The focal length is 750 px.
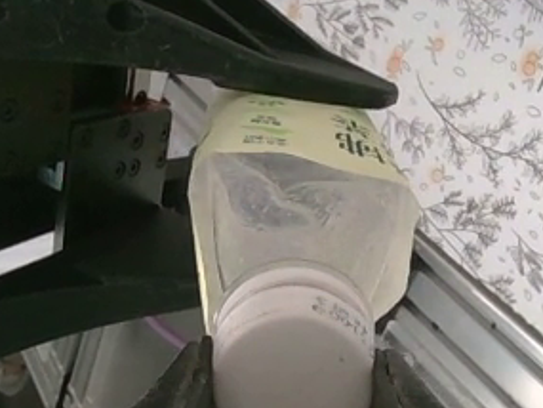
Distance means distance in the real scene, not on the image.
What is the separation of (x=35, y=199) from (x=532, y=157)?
313 millimetres

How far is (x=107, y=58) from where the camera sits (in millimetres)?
195

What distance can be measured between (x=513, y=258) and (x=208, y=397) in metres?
0.368

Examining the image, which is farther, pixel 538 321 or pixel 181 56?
pixel 538 321

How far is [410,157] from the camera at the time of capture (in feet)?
1.747

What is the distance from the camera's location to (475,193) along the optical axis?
0.483m

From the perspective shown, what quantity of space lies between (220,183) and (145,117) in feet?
0.315

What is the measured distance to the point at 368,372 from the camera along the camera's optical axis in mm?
134

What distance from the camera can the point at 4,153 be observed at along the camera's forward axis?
8.31 inches

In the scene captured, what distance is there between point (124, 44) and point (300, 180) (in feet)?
0.201

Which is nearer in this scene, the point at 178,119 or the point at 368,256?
the point at 368,256

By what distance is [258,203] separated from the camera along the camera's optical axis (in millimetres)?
165

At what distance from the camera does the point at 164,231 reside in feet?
0.853

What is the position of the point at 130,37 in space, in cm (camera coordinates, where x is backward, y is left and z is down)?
(-19.5, 3.5, -4.2)

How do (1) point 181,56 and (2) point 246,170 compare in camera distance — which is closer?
(2) point 246,170

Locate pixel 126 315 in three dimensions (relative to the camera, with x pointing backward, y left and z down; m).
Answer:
(-0.230, 0.044, 0.034)

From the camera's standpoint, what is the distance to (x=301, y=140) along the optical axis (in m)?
0.183
